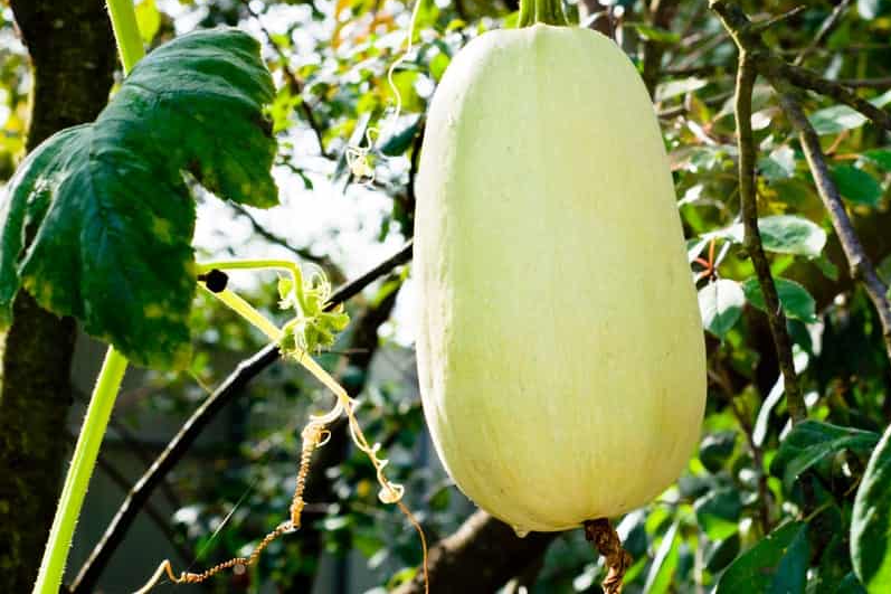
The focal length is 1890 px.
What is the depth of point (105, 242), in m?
0.874
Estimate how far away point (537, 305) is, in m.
0.914
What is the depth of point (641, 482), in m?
0.951
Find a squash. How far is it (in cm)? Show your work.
Position in the image: (553, 284)
Endpoints: (531, 29), (576, 526)
Size in the image = √((576 - 531)² + (526 - 29)²) = 499 px
Real size ≈ 24.6 cm
Distance = focal length · real size / size in the image = 1890 · 24.6 / 499 = 93.2 cm
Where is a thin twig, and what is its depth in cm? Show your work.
Position in the image: (754, 238)
Endpoints: (740, 54), (794, 420)
Size in the image = √((794 - 740)² + (420 - 54)²) = 370 px
Real size ≈ 20.9 cm
Distance = focal length · real size / size in the image = 1890 · 20.9 / 370 = 106.8 cm
